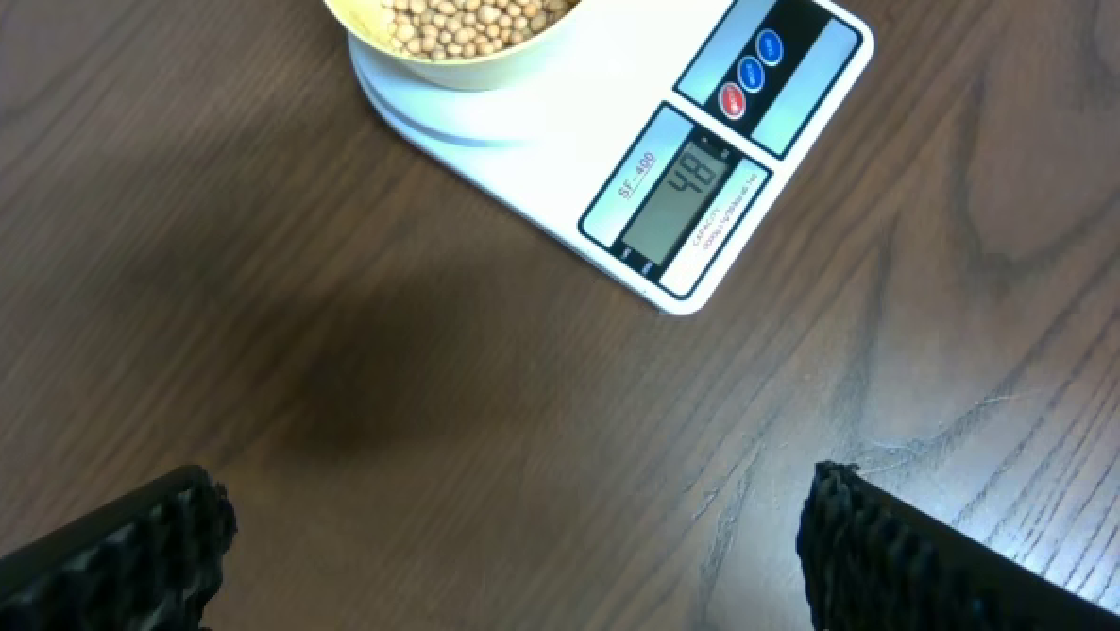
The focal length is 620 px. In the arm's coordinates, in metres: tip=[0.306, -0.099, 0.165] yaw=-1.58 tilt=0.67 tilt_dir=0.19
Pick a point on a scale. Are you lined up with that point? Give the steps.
Scale: pixel (639, 148)
Where the gripper would land, going straight down: (578, 452)
Error right in the image ≈ 0.028 m
Error up in the image ≈ 0.125 m
Image right, in the arm's axes = (cos(yaw), sin(yaw)) = (cos(-1.58), sin(-1.58)) = (-0.009, -1.000)
Image up, in the arm's axes = (-sin(yaw), cos(yaw)) = (1.000, -0.009)
Move = error right × image right + error up × image up = 0.028 × (-0.009, -1.000) + 0.125 × (1.000, -0.009) = (0.125, -0.029) m
Goal = tip + move = (0.306, -0.099) + (0.125, -0.029) = (0.431, -0.128) m
Length of the move = √(0.125² + (-0.029)²) = 0.128 m
Lined up (within 0.02 m)? 0.128 ≥ 0.02, so no
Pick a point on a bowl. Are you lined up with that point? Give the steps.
Bowl: pixel (501, 67)
Where the gripper would land, going straight down: (578, 452)
Error right in the image ≈ -0.022 m
Error up in the image ≈ 0.137 m
Image right, in the arm's axes = (cos(yaw), sin(yaw)) = (cos(-1.58), sin(-1.58)) = (-0.009, -1.000)
Image up, in the arm's axes = (-sin(yaw), cos(yaw)) = (1.000, -0.009)
Move = error right × image right + error up × image up = -0.022 × (-0.009, -1.000) + 0.137 × (1.000, -0.009) = (0.137, 0.021) m
Goal = tip + move = (0.306, -0.099) + (0.137, 0.021) = (0.443, -0.078) m
Length of the move = √(0.137² + 0.021²) = 0.139 m
Lined up (within 0.02 m)? 0.139 ≥ 0.02, so no
